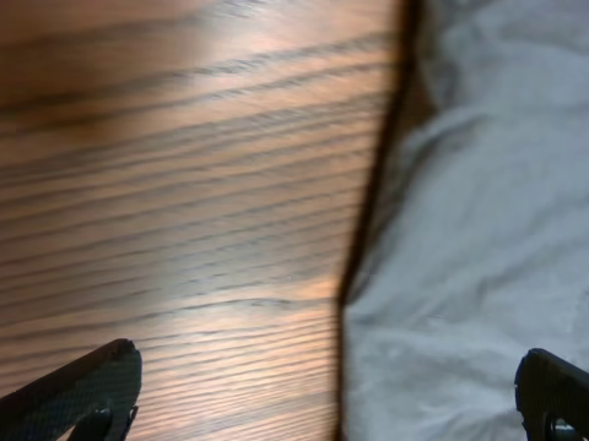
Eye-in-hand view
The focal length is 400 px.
**Give me the direct distance from the point at <149, 238> to the point at <6, 143>. Report lengths in mm. Use a full sentence.**
Going straight from the point at <149, 238> to the point at <6, 143> covers 52 mm.

**In terms of distance to the camera, which is greater: the point at <48, 119> or the point at <38, 396>? Use a full sentence.**
Between the point at <48, 119> and the point at <38, 396>, the one lying at greater depth is the point at <48, 119>.

**is the point at <6, 143> nearer to camera compared to the point at <404, 402>**
Yes

**What distance is the point at <149, 238> from the camera at in mm? Use a full sentence.**
The range from the camera to the point at <149, 238> is 156 mm.

**What distance is the point at <160, 199> from the camera at in mm? Use a full sentence.**
In camera coordinates, the point at <160, 199> has a depth of 151 mm.

**what depth is the point at <81, 178> at
Report lengths in mm. Use a full sentence.**
Measured from the camera, the point at <81, 178> is 142 mm away.

**Say how far the point at <404, 402> is from the point at <38, 396>. Report lengths in mm. Use a full sentence.**
The distance separating the point at <404, 402> and the point at <38, 396> is roughly 206 mm.

